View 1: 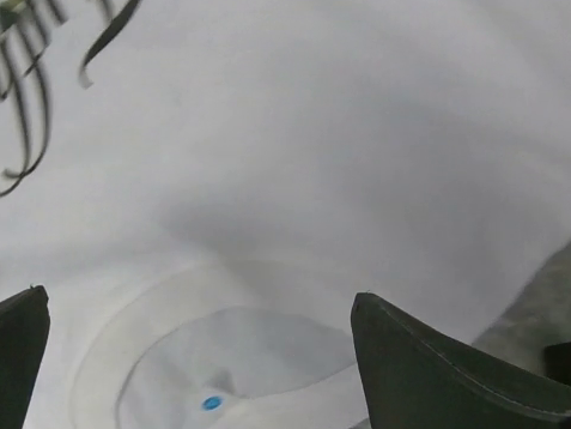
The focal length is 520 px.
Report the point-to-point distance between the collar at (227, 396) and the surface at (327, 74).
The Euclidean distance from the collar at (227, 396) to the surface at (327, 74) measures 15.0 cm.

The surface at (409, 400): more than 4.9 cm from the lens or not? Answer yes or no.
yes

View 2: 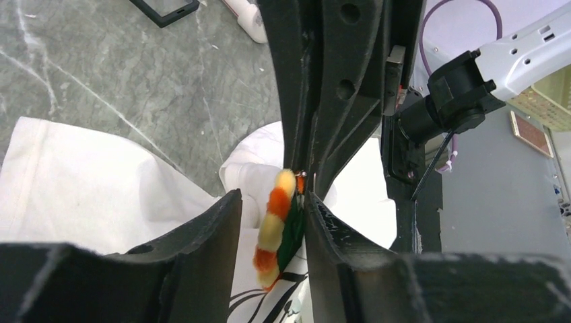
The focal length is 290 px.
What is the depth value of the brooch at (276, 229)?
The brooch at (276, 229) lies at roughly 13.7 cm from the camera.

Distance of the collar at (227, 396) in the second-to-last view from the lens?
The collar at (227, 396) in the second-to-last view appears at a camera distance of 24.1 cm.

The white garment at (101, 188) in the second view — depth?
The depth at the white garment at (101, 188) in the second view is 25.9 cm.

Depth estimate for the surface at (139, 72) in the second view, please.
From where the picture was taken, the surface at (139, 72) in the second view is about 32.0 cm away.

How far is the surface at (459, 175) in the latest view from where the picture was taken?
As far as I can tell, the surface at (459, 175) in the latest view is 51.3 cm from the camera.

